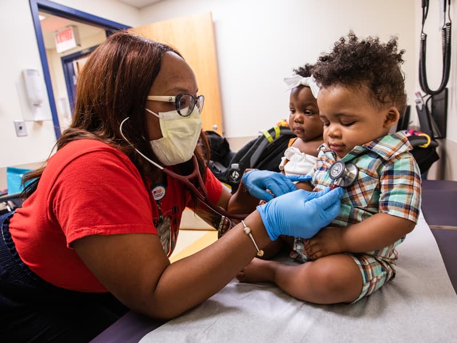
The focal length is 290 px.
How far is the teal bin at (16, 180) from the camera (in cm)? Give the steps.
Edge pixels: (15, 167), (15, 193)
True size ≈ 18.7 cm
Size in pixels = 193 - 167 = 26 px
Distance = focal length * true size / size in pixels = 290 * 18.7 / 26 = 208.6 cm
